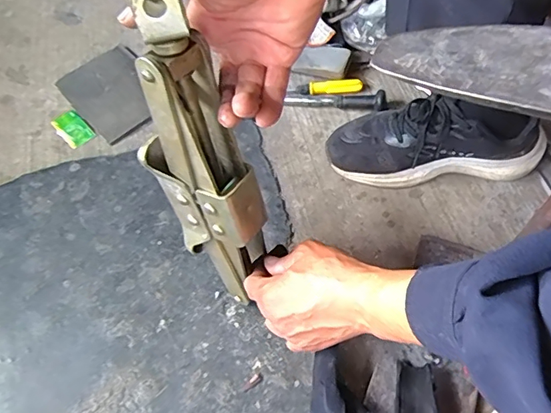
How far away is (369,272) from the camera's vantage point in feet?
1.192

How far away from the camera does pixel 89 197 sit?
0.600 metres

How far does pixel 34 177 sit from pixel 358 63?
439 millimetres

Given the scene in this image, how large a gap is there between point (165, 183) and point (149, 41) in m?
0.128

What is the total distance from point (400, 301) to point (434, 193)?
10.78 inches

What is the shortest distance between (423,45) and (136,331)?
1.354 ft

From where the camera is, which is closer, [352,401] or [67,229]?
[352,401]

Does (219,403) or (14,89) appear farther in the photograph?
(14,89)

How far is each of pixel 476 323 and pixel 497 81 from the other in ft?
0.340

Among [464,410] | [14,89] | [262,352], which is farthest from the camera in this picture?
[14,89]

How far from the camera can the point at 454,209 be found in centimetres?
54.4

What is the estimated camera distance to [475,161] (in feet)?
1.747

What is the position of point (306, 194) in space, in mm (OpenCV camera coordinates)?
(39, -14, 584)

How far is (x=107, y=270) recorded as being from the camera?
54.8 cm

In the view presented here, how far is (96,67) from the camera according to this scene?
27.97 inches

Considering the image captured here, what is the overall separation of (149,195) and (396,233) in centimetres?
29.6

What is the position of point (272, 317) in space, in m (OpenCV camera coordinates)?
(-0.002, 0.093, 0.407)

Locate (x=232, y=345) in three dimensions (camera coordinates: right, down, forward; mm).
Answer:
(-41, 139, 491)

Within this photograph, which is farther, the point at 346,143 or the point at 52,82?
the point at 52,82

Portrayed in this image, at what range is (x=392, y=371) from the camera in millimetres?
450

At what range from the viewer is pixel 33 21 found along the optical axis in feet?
2.525

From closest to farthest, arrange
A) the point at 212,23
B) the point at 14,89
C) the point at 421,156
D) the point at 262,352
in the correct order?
1. the point at 212,23
2. the point at 262,352
3. the point at 421,156
4. the point at 14,89

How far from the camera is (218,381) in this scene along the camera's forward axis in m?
0.472
